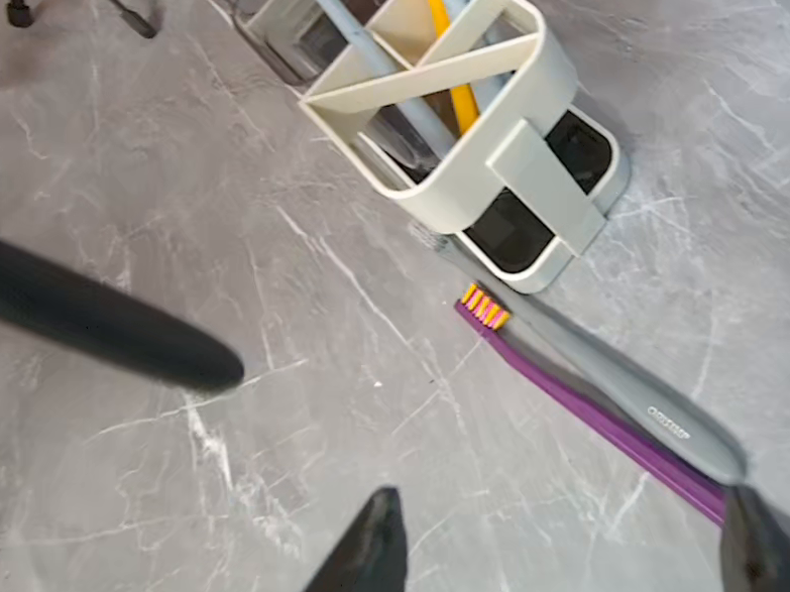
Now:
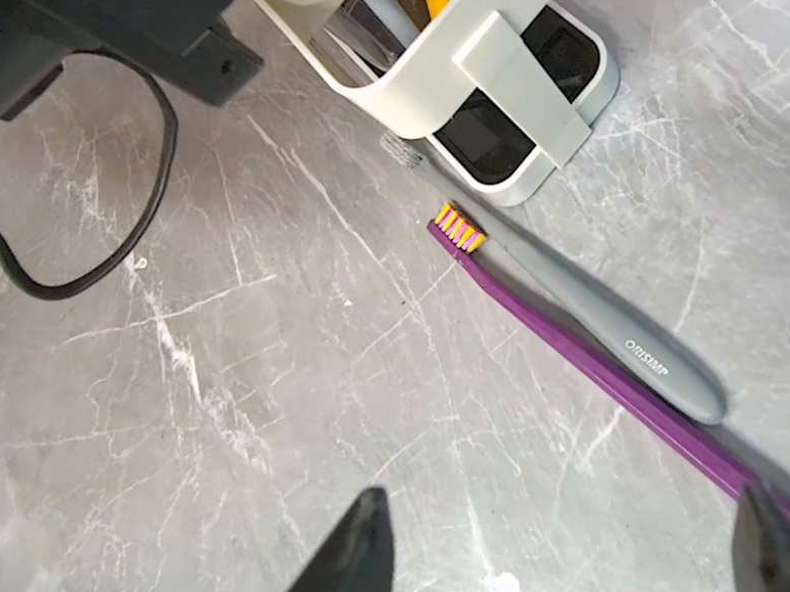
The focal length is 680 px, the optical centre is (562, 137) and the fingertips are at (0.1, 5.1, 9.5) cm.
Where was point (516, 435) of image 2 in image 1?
[545, 506]
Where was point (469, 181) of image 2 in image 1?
[495, 270]
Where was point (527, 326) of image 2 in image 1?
[553, 398]
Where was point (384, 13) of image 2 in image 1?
[417, 118]
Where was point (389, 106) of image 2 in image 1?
[427, 208]
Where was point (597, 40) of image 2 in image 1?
[609, 136]
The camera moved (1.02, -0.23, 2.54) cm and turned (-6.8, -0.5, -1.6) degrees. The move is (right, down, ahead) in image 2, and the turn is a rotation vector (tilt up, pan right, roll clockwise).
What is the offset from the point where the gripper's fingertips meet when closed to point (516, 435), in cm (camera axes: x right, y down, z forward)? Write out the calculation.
In image 1: (545, 506)
Lens distortion: small, but non-square pixels can throw off triangulation
Depth ≈ 26.6 cm
Right of the camera ≈ -1.8 cm
Down from the camera ≈ 10.9 cm
From the fingertips = (right, down, depth) − fingertips = (-1.8, 10.9, 26.6) − (0.1, 5.1, 9.5) = (-1.9, 5.8, 17.1) cm
Between the fingers? no
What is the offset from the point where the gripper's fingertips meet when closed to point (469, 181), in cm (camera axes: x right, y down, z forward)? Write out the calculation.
In image 1: (495, 270)
Lens distortion: small
Corrected for the turn = (495, 270) rotated by (6.8, 0.5, 1.6) degrees = (499, 186)
Parallax in x = 499 − 469 = 30 px
Pixels from centre = 499 − 562 = -63 px
Depth = (focal length × move right − pixels from centre × move ahead) ÷ parallax = (680 × 1.02 − (-63) × 2.54) ÷ 30 = (693.6 − (-160.02)) ÷ 30 = 853.62 ÷ 30 = 28.5 cm
Right of the camera = (x − centre x) × depth ÷ focal length = (469 − 562) × 28.5 ÷ 680 = -3.9 cm
Down from the camera = (y − centre y) × depth ÷ focal length = (181 − 137) × 28.5 ÷ 680 = 1.8 cm
From the fingertips = (right, down, depth) − fingertips = (-3.9, 1.8, 28.5) − (0.1, 5.1, 9.5) = (-4.0, -3.3, 19.0) cm
Between the fingers? no
